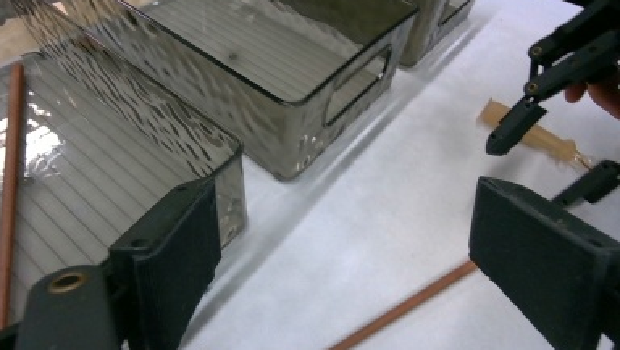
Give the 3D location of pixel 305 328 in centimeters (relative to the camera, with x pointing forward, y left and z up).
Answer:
(19.4, 0.2, -8.5)

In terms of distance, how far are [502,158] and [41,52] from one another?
40.0 cm

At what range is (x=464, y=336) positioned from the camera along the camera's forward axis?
0.650ft

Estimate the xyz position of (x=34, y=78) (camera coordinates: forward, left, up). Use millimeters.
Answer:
(287, 224, 79)

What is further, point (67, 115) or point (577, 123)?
point (577, 123)

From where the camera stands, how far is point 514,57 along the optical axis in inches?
14.41

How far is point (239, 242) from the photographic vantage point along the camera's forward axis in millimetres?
220

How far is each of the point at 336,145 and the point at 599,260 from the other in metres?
0.218

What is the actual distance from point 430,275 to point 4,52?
14.61 inches

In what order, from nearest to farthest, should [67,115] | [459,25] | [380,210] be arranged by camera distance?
[380,210], [67,115], [459,25]

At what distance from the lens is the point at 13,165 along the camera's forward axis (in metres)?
0.236

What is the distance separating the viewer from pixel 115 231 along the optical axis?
216 mm

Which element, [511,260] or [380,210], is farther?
[380,210]

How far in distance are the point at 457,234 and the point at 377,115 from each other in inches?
4.65

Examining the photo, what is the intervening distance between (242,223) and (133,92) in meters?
0.107

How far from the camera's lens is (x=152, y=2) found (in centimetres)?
36.1

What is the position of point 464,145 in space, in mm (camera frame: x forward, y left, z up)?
(285, -127, 24)

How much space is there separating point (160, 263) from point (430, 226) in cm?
20.5

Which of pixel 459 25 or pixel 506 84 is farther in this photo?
pixel 459 25

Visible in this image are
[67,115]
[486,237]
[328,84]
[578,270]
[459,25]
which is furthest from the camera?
[459,25]

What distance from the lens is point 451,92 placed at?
32.2 centimetres

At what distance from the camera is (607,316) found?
0.063 metres

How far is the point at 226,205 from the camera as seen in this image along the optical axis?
186 mm
